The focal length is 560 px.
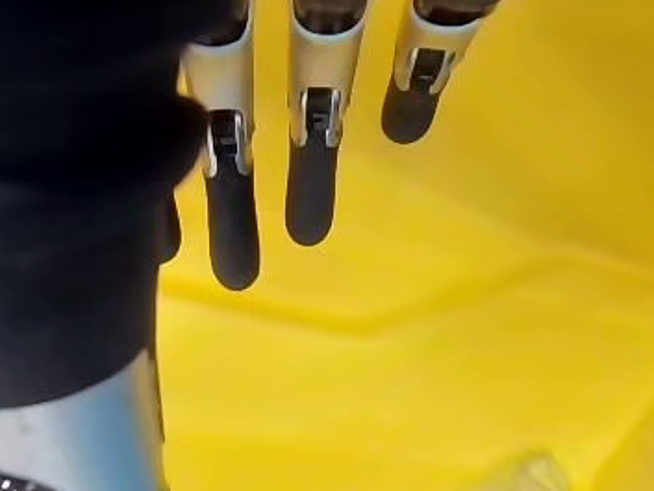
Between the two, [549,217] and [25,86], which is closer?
[25,86]

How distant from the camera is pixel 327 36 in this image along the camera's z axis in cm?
11.2

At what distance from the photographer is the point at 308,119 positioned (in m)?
0.135

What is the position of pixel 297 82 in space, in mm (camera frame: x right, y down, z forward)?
(-7, -36, 127)

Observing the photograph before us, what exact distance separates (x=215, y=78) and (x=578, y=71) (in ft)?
0.409

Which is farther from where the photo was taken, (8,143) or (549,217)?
(549,217)

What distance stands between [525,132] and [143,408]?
0.162 meters

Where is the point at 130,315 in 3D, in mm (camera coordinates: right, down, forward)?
(-21, 7, 57)

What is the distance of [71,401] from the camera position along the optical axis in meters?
0.056

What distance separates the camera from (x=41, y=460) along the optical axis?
0.058 m

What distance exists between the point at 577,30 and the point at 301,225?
0.098 metres

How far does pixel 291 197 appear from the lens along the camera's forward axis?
15.8 cm

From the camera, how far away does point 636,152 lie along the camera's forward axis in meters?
0.206

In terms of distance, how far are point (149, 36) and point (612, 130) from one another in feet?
0.617

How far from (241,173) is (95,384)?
89 mm

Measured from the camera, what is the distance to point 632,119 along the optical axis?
20.3 centimetres

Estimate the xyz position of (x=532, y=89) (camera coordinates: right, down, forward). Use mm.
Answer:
(61, -47, 188)

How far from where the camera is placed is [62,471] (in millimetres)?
59

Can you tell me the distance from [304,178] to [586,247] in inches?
4.57

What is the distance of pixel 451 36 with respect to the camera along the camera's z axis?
11.6 centimetres
